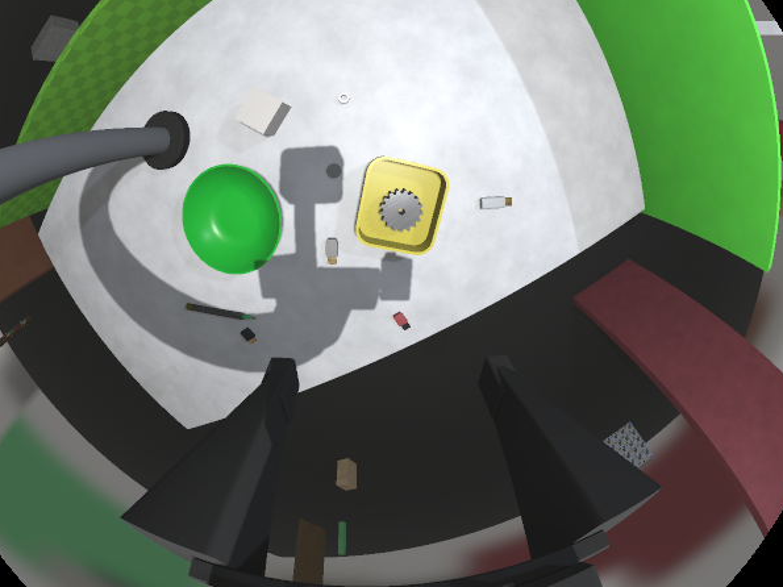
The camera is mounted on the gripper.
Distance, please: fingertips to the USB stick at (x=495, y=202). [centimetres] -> 35.0 cm
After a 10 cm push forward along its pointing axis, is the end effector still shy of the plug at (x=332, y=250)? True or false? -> True
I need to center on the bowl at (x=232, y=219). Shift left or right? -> Left
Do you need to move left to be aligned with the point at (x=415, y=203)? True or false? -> False
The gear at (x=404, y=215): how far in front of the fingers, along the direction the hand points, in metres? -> 0.288 m
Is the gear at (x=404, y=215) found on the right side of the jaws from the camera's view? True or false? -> True
